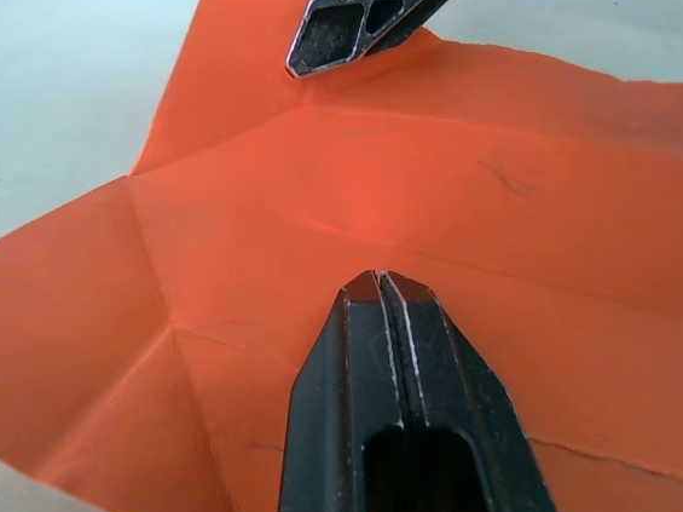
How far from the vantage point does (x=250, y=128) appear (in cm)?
13.0

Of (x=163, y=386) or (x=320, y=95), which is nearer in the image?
(x=163, y=386)

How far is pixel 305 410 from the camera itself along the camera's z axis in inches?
2.47

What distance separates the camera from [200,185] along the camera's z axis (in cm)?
11.8

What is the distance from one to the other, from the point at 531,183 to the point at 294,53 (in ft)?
0.233

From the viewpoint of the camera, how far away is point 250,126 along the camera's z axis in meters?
0.130

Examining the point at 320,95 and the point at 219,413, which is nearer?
the point at 219,413

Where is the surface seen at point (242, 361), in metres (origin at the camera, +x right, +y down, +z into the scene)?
(-0.019, 0.020, 0.092)

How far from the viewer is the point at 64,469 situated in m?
0.073

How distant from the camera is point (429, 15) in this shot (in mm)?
123

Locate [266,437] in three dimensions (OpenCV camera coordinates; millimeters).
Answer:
(-13, 31, 82)

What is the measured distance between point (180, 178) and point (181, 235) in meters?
0.018

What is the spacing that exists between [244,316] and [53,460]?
4.0 cm

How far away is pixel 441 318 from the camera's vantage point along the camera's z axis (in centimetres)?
7.2

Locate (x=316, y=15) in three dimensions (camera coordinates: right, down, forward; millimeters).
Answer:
(-7, -64, 126)

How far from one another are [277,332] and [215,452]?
0.026 metres

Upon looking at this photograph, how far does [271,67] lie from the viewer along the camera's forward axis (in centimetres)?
13.2

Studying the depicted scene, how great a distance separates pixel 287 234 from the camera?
113 millimetres

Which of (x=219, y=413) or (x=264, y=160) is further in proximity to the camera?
(x=264, y=160)

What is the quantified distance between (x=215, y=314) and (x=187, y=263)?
0.049 ft

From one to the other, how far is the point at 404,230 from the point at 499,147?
0.033m
